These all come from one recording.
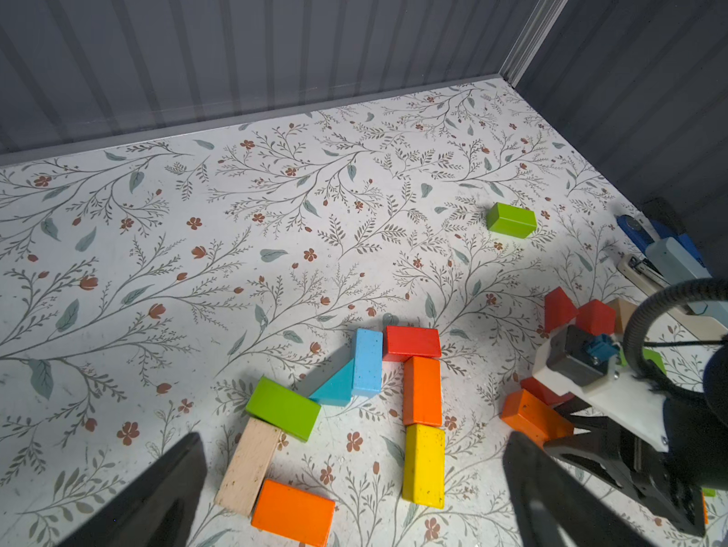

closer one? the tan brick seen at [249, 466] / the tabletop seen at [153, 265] The tan brick.
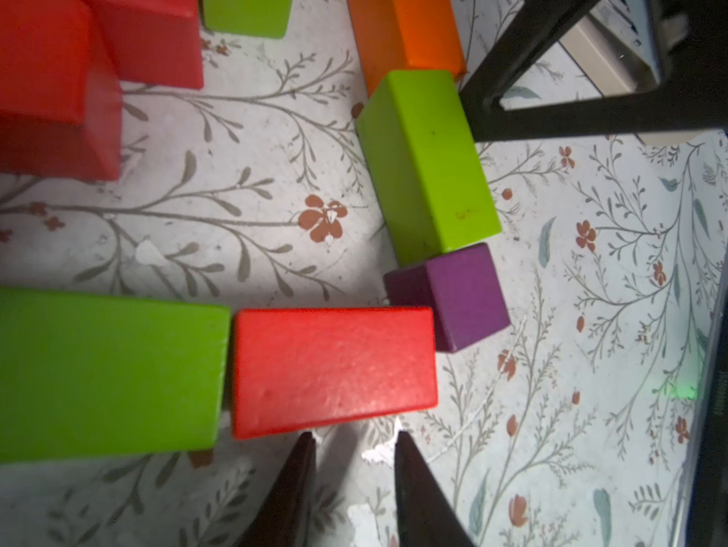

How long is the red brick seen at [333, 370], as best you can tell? 57 millimeters.
